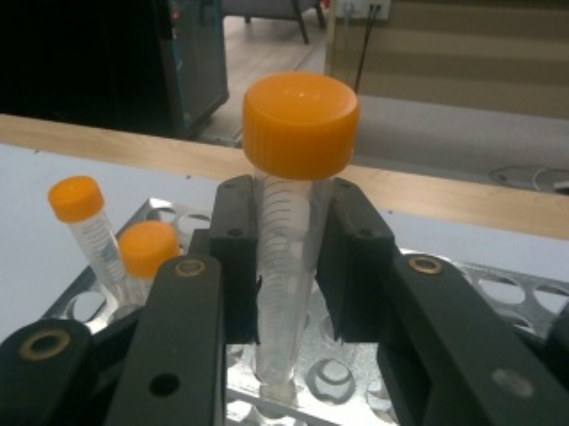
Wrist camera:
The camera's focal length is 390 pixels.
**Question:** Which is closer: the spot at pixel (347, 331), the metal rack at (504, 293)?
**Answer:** spot at pixel (347, 331)

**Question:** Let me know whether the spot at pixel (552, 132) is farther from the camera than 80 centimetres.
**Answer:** Yes

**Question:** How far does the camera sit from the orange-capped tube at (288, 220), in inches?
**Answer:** 2.8

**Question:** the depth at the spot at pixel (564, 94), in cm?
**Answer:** 126.3

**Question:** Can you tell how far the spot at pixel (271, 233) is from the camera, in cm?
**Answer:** 7.4

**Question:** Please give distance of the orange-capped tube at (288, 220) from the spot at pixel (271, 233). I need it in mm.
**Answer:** 6

